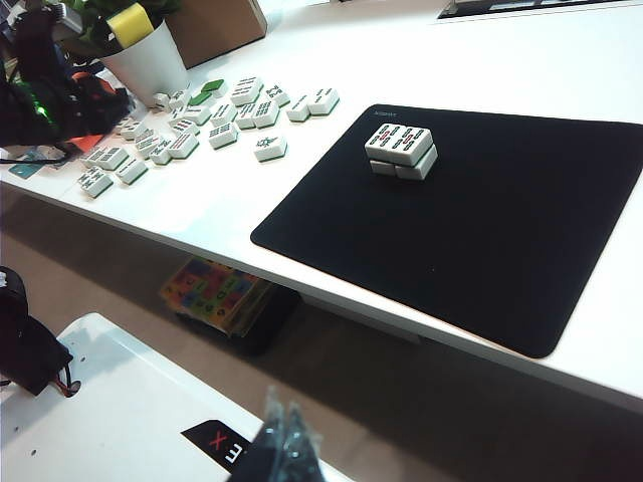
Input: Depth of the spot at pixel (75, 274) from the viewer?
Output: Around 2.08 meters.
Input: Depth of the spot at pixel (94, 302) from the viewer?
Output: Around 1.89 meters.
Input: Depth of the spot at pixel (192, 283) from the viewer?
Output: Around 1.43 meters.
